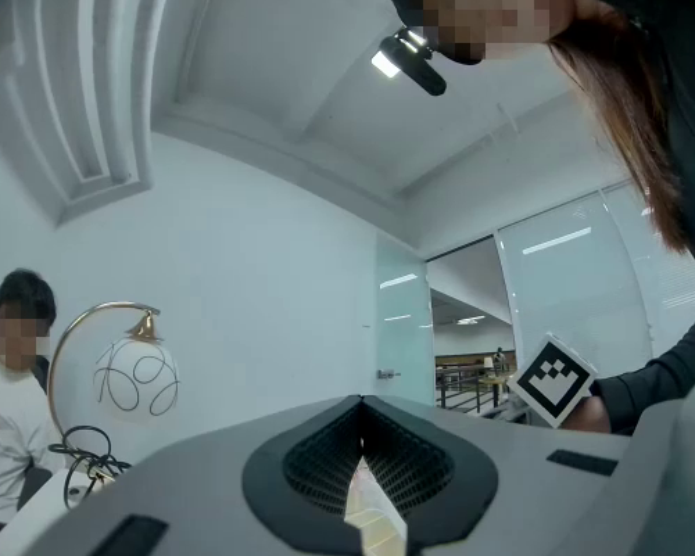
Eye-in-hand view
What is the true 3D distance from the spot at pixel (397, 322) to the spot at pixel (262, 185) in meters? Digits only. 1.69
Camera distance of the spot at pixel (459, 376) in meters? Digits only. 2.69
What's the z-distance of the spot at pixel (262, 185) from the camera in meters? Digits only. 1.57
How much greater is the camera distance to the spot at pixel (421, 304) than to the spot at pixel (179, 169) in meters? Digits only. 1.02
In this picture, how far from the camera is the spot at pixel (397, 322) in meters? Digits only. 1.93
